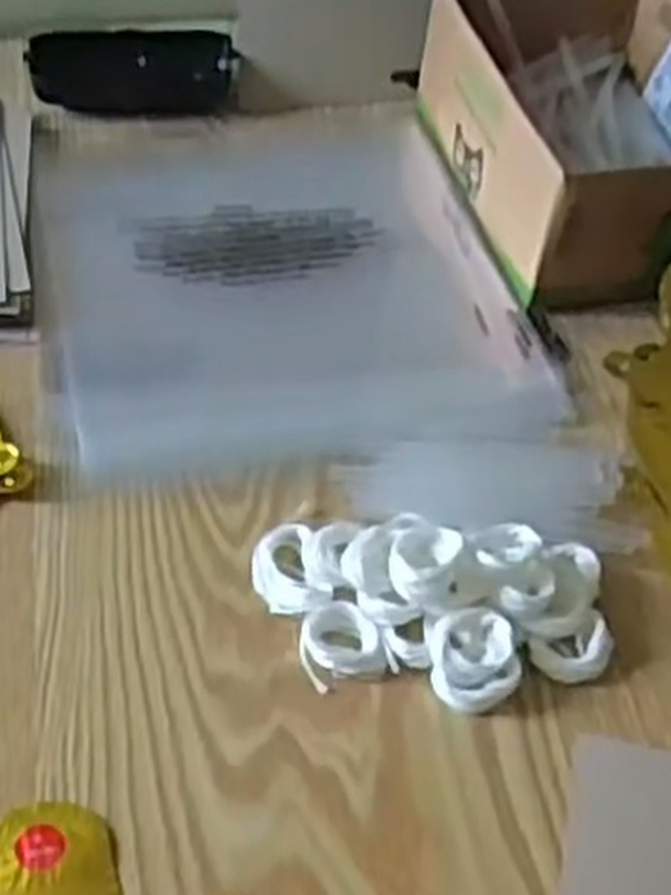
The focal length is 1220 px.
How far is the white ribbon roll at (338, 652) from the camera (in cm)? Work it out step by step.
Opposite edges: (332, 601), (356, 678)
Real size ≈ 2.8 cm
Size in the image = sqrt((356 - 332)^2 + (678 - 601)^2) = 81 px
Depth = focal length * real size / size in the image = 1220 * 2.8 / 81 = 42.2 cm
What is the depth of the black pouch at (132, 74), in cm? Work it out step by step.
Opposite edges: (28, 72), (234, 72)
Real size ≈ 11.3 cm
Size in the image = 234 - 28 = 206 px
Depth = focal length * real size / size in the image = 1220 * 11.3 / 206 = 66.9 cm
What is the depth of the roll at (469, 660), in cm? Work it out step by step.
Opposite edges: (475, 607), (475, 713)
Real size ≈ 3.6 cm
Size in the image = 713 - 607 = 106 px
Depth = focal length * real size / size in the image = 1220 * 3.6 / 106 = 41.4 cm
